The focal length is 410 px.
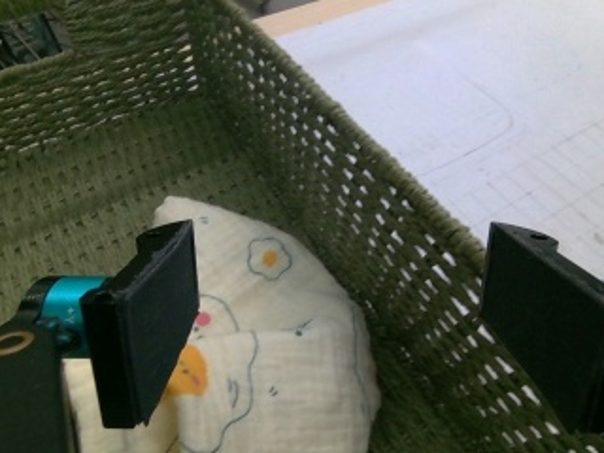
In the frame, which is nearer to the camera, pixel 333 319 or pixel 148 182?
pixel 333 319

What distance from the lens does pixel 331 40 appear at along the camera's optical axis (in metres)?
0.43

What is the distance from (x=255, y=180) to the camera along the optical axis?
0.31 meters

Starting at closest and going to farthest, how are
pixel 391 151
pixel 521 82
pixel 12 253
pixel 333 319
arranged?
pixel 333 319 → pixel 12 253 → pixel 391 151 → pixel 521 82

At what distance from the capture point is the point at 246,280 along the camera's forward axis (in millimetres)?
236

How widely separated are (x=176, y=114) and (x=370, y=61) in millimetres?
200

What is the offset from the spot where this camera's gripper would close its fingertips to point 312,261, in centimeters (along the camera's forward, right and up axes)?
(14.5, -0.3, -1.5)

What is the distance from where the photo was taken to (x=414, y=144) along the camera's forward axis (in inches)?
13.58

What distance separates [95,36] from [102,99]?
0.05 meters

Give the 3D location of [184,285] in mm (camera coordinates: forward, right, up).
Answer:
(92, -27, -13)

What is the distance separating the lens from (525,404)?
158 millimetres

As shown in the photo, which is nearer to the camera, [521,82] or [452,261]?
[452,261]

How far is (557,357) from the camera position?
7.5cm

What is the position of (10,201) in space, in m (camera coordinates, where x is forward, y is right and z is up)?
(0.292, -0.210, 0.018)

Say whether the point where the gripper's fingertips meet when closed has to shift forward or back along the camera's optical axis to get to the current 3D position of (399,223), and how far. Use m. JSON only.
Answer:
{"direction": "forward", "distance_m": 0.066}

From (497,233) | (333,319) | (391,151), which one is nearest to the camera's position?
(497,233)

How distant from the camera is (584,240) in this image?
0.29 meters

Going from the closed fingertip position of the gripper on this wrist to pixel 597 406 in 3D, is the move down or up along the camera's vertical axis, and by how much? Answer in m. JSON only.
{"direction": "down", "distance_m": 0.022}

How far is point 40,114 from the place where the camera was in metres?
0.30

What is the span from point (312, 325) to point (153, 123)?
9.35 inches

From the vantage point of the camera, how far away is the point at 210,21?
0.907 ft

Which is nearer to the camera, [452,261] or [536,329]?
[536,329]

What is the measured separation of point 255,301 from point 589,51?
0.45 metres

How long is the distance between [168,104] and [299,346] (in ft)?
0.86

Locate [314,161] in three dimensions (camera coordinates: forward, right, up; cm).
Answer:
(22.5, 0.7, 3.6)

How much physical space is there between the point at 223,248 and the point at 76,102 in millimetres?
184

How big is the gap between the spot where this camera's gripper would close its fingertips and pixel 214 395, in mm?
69
